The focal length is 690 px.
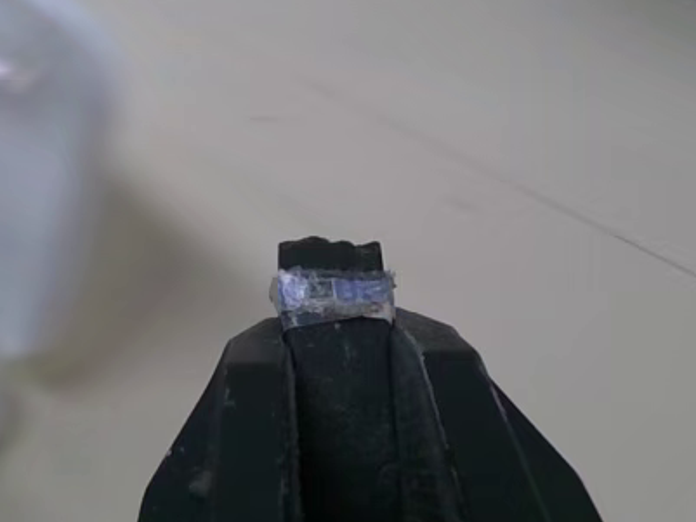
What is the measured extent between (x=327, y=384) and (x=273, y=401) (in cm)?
1.3

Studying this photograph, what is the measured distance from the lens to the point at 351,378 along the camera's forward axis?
3.29 inches

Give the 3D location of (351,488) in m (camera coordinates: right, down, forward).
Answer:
(0.000, 0.026, 0.077)

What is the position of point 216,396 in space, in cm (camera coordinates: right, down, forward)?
(-1.4, 1.5, 7.3)

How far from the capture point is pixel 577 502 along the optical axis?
6.6cm

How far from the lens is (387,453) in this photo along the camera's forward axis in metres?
0.079

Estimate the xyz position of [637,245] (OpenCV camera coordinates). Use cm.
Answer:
(11.2, -0.6, 28.1)

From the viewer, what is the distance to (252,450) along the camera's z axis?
0.214 ft

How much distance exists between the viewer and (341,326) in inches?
3.49

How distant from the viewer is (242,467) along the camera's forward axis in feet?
0.209

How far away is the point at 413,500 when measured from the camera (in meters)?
0.073

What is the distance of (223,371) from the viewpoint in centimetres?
7.6

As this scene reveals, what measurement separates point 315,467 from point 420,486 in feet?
0.044

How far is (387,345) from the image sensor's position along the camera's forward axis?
3.42 inches
